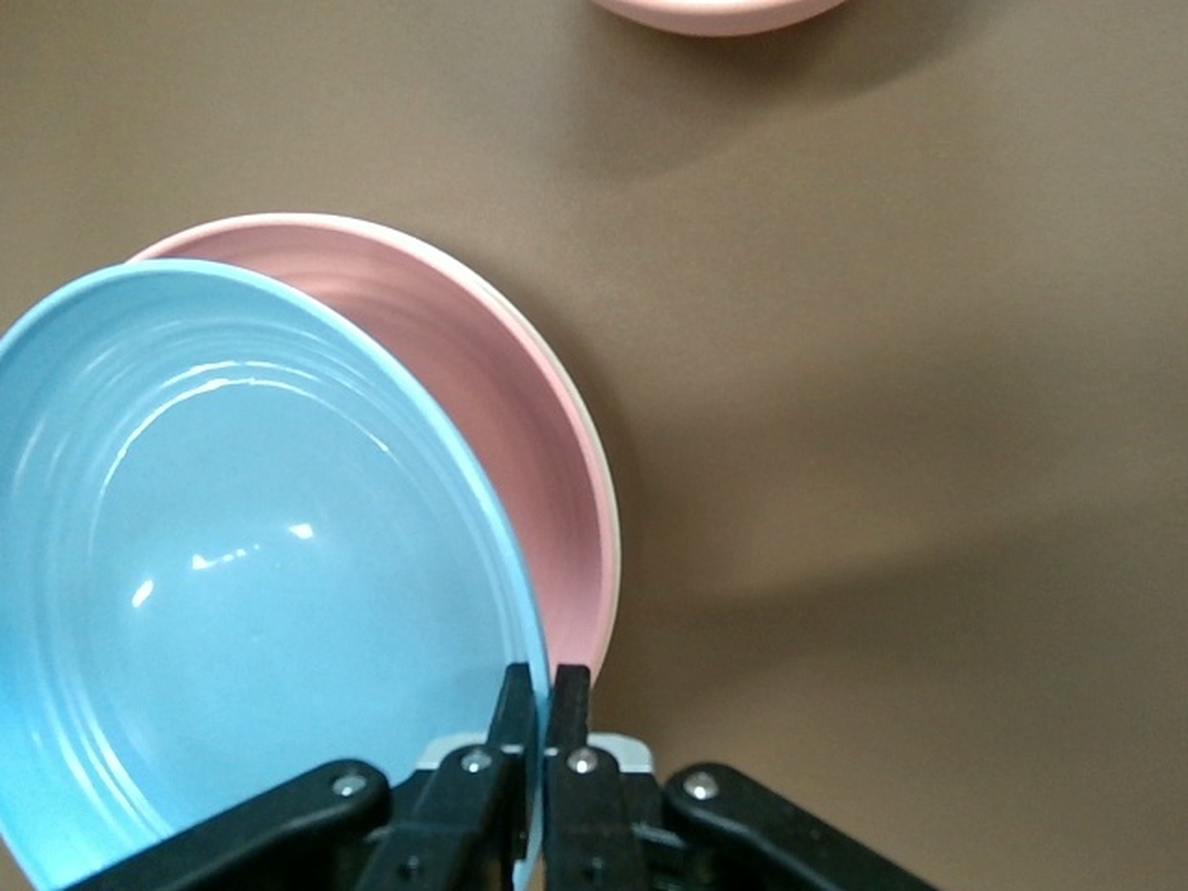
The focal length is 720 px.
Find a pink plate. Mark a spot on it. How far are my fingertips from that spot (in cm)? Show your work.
Where the fingertips would meet: at (551, 709), depth ≈ 16.4 cm
Pink plate: at (455, 333), depth ≈ 21.8 cm
Forward = object depth - fingertip depth = 21.8 - 16.4 = 5.4 cm
Right of the fingertips ≈ -3.3 cm
Down from the fingertips ≈ -9.5 cm
Distance = √(forward² + right² + down²) = √(5.4² + (-3.3)² + (-9.5)²) = 11.4 cm
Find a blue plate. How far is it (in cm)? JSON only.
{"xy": [266, 580], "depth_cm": 18.6}
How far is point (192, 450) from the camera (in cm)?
18.2
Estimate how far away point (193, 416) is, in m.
0.180
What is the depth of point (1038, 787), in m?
0.214
